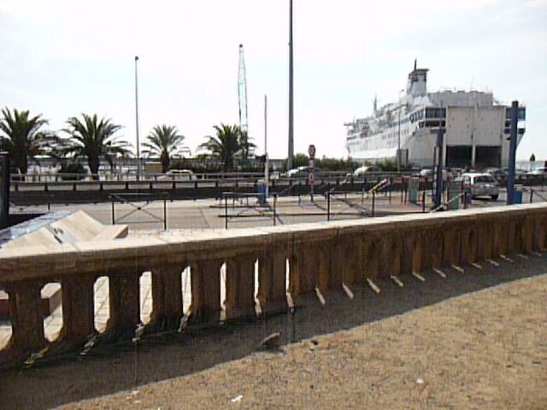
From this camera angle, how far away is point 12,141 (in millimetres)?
36438

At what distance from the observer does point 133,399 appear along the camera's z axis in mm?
3660

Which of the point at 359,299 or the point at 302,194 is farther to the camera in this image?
the point at 302,194

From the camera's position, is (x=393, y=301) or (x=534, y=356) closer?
(x=534, y=356)

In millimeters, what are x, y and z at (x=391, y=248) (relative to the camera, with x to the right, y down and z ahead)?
(1537, 564, 6852)

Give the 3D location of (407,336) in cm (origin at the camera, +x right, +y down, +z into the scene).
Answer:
(126, 124, 494)

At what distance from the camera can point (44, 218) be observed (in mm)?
9328

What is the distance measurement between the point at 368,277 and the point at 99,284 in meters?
3.68

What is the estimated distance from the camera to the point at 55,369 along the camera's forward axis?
4.07 m

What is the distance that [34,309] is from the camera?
4.20 metres

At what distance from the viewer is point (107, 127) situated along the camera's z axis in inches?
1628

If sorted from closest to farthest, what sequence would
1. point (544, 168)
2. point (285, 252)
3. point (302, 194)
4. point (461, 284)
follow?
1. point (285, 252)
2. point (461, 284)
3. point (302, 194)
4. point (544, 168)

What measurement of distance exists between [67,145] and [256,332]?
38.9 m

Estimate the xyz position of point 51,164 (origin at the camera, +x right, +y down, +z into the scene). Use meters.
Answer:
(-18.64, -3.41, 44.03)

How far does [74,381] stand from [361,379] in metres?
2.16

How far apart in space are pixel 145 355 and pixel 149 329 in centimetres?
48

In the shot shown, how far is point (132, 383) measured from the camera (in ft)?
12.8

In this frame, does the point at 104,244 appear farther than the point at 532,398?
Yes

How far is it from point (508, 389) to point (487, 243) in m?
4.58

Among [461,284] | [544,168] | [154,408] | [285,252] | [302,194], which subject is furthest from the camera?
[544,168]

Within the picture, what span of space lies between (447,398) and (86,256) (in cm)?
303

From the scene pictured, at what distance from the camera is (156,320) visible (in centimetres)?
493

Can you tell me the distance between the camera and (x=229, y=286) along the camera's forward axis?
212 inches
